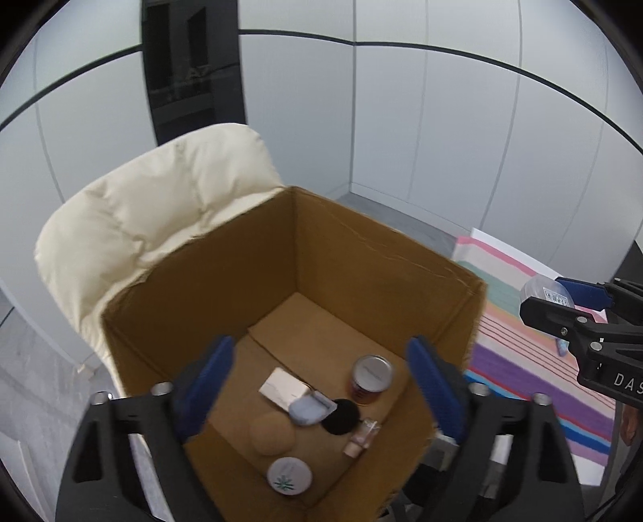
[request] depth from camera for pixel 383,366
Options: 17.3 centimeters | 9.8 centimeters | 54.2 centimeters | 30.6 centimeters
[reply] 30.6 centimeters
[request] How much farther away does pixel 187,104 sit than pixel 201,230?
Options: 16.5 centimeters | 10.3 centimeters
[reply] 16.5 centimeters
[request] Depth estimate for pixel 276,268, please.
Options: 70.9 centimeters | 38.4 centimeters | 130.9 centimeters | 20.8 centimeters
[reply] 38.4 centimeters
